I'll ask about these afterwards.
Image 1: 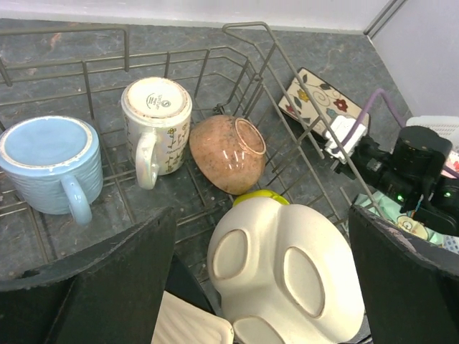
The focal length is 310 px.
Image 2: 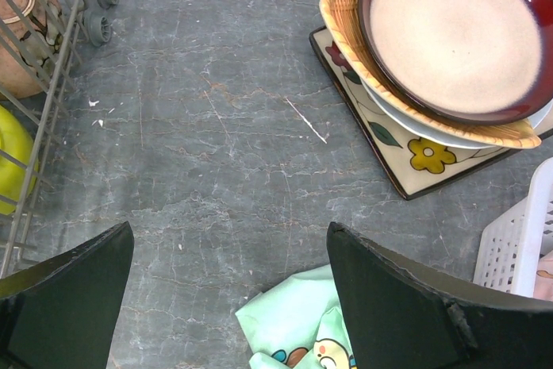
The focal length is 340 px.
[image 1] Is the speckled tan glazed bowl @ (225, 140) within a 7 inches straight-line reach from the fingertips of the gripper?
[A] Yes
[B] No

B

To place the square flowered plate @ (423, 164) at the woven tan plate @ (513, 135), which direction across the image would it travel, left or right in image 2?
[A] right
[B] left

A

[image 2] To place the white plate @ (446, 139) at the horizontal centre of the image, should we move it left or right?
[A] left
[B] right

A

